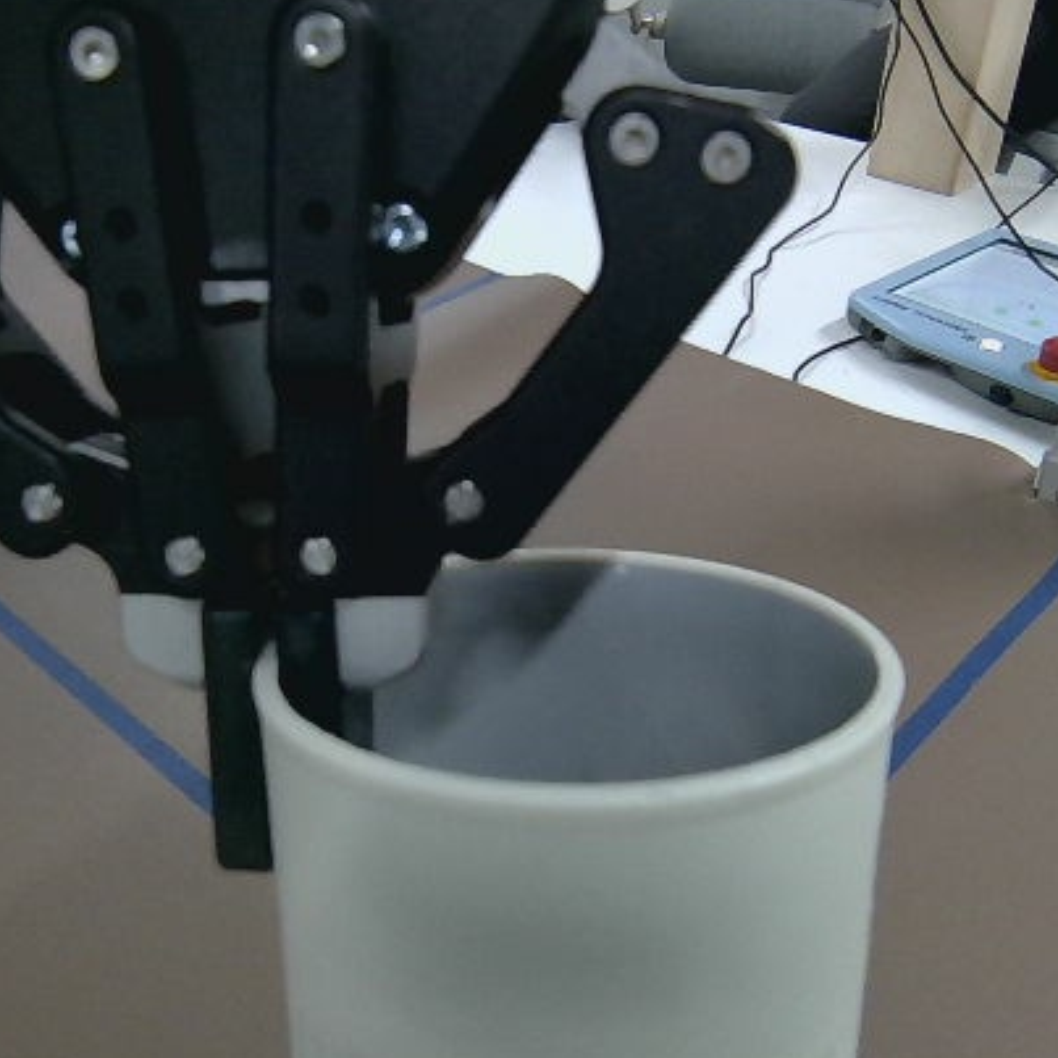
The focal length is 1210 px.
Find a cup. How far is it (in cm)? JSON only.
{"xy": [584, 935], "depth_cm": 14.6}
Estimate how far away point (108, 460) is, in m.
0.167
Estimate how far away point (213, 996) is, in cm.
36.7
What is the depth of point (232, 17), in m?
0.141
